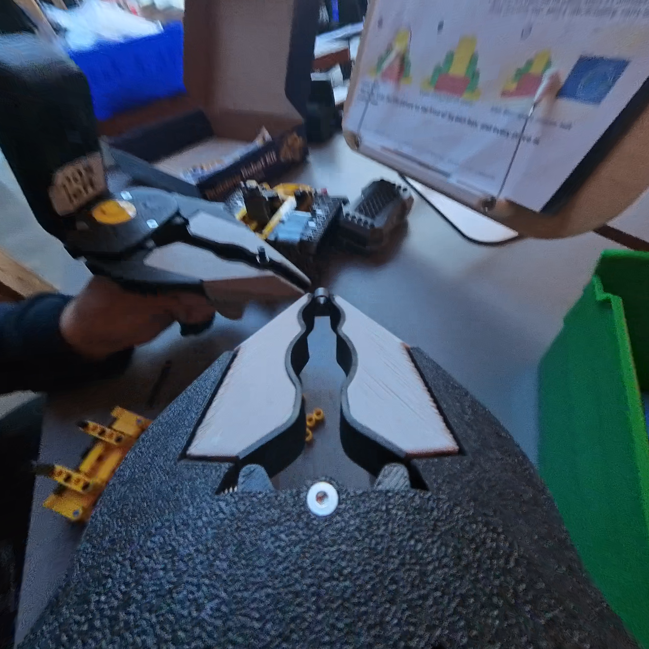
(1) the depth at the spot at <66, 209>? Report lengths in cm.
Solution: 17.5 centimeters, roughly.
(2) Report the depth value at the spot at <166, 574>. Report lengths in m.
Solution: Somewhere near 0.042 meters.
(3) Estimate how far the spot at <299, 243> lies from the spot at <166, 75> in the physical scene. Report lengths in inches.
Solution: Around 25.7 inches, point to point.
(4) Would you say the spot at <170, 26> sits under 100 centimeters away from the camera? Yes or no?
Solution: Yes
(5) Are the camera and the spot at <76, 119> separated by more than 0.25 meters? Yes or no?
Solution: No
